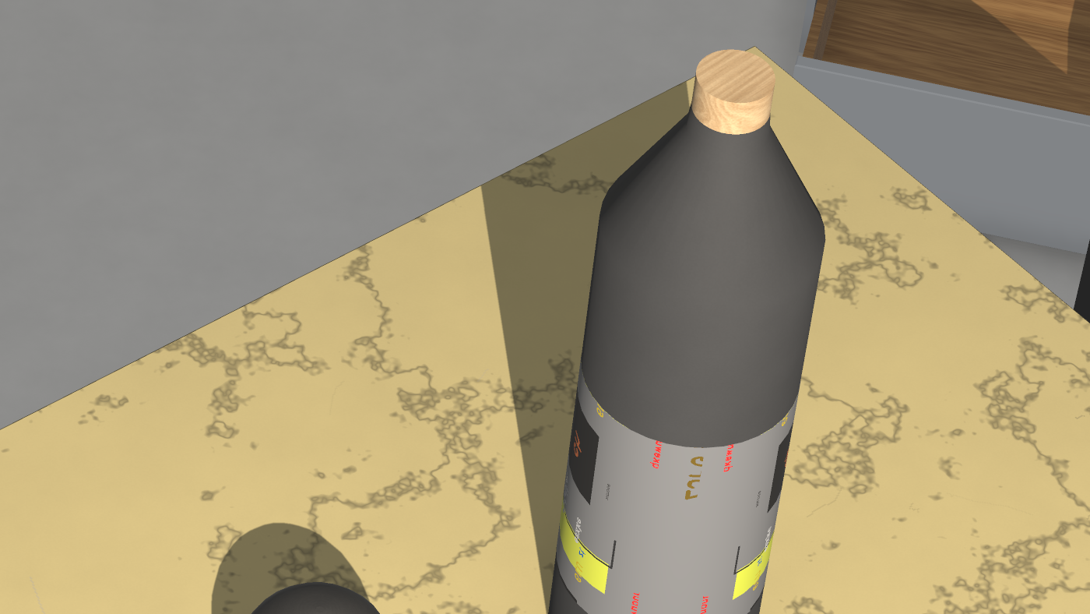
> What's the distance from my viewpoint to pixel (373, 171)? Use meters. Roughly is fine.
approx. 3.5 meters
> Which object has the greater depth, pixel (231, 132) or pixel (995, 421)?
pixel (231, 132)
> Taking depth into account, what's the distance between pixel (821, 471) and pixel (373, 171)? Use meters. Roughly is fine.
approx. 1.5 meters
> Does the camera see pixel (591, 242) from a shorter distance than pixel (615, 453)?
no
